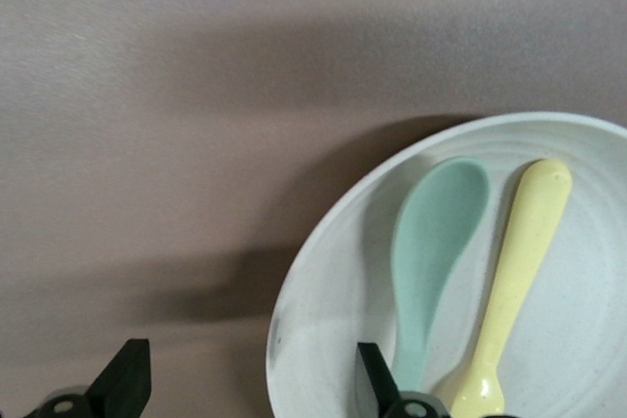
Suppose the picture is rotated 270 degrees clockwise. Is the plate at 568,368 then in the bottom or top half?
top
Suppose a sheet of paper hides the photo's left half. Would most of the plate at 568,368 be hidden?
no
